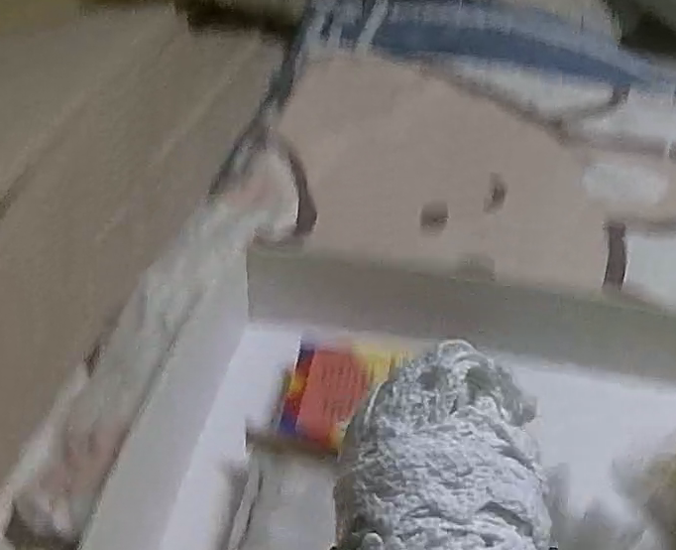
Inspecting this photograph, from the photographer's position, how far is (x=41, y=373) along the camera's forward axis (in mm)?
383

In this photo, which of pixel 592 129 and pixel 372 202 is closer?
pixel 372 202

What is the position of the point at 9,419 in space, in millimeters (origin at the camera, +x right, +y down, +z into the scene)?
(-175, 69, 359)

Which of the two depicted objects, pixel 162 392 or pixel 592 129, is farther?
pixel 592 129

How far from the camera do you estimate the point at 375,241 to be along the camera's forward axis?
0.45 metres

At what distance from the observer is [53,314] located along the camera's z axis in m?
0.42

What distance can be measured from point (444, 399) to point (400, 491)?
0.073 ft

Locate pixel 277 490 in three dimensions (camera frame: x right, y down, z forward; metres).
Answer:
(-0.024, 0.081, 0.274)

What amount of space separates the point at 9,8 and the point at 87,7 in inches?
4.97

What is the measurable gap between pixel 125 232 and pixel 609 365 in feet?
1.02

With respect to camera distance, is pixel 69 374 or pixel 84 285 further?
pixel 84 285

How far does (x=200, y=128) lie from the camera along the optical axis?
58.0 centimetres

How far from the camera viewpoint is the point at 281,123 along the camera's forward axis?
499mm

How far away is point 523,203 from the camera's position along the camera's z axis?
48.5 cm

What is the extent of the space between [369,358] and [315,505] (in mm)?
90

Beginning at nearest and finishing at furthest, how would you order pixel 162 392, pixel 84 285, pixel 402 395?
pixel 402 395 → pixel 162 392 → pixel 84 285

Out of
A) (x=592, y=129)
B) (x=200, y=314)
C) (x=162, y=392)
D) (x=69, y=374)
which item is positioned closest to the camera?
(x=162, y=392)

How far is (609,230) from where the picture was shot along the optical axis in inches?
18.49

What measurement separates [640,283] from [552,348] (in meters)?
0.11

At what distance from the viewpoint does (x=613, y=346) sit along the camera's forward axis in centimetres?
35.2

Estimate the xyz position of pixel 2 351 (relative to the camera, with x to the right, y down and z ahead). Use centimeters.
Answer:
(-19.5, 3.7, 39.6)

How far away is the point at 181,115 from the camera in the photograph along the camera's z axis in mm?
596

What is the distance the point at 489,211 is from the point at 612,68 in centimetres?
25.0
